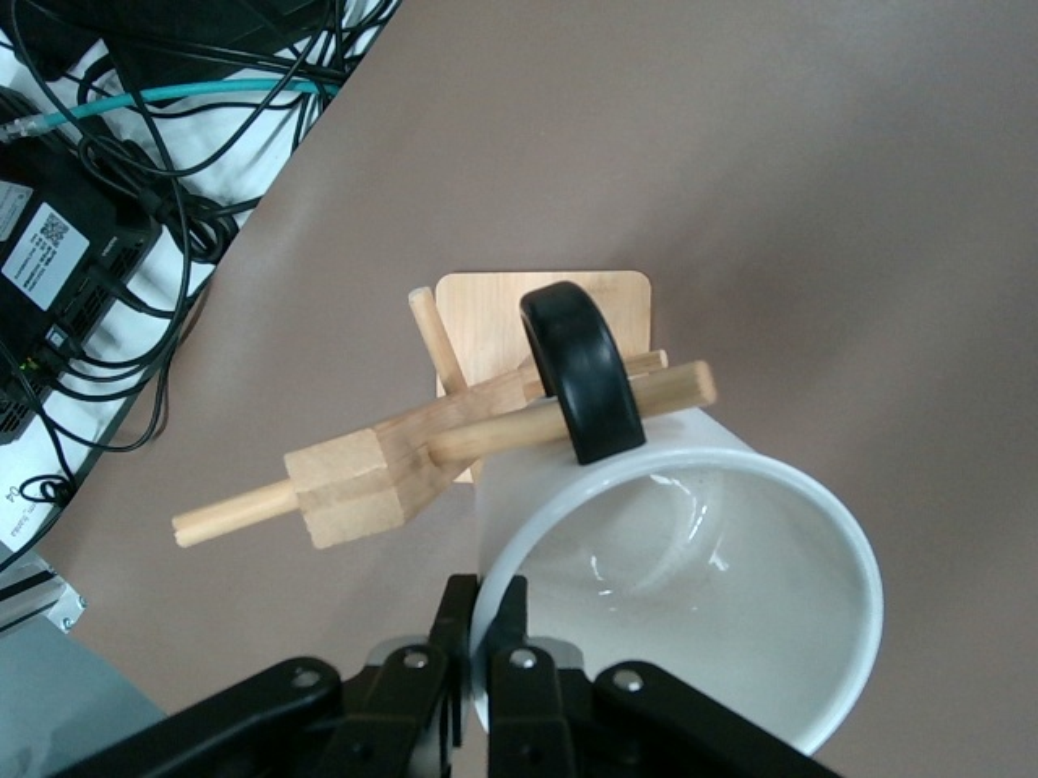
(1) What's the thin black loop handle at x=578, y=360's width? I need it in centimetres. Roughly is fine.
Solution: approximately 2 centimetres
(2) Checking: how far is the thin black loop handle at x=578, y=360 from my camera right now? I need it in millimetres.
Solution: approximately 139 millimetres
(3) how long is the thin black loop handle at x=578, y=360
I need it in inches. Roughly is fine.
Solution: approximately 2 inches
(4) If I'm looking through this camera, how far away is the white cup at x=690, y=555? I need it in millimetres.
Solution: approximately 219 millimetres
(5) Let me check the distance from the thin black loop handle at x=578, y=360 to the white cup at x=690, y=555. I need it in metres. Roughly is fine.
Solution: approximately 0.11 metres
